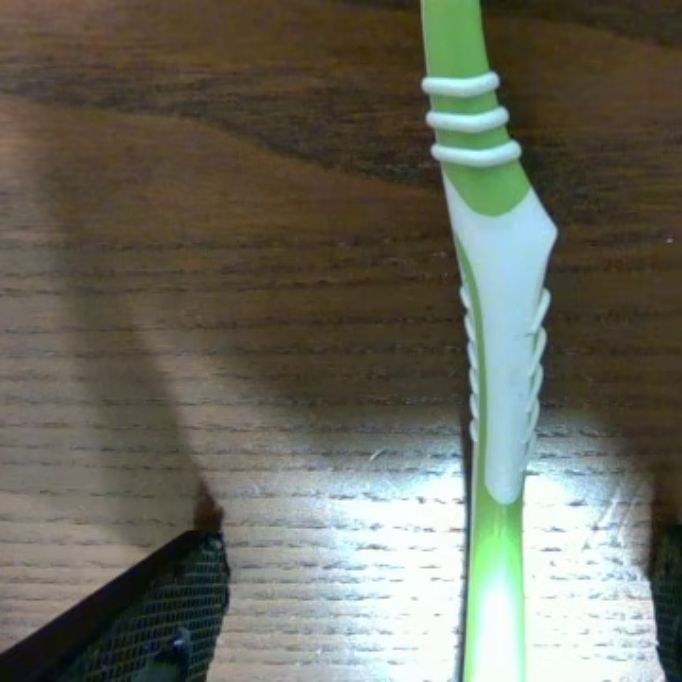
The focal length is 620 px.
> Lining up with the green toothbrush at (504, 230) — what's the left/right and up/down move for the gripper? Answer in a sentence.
It needs 0.4in right and 2.1in up.
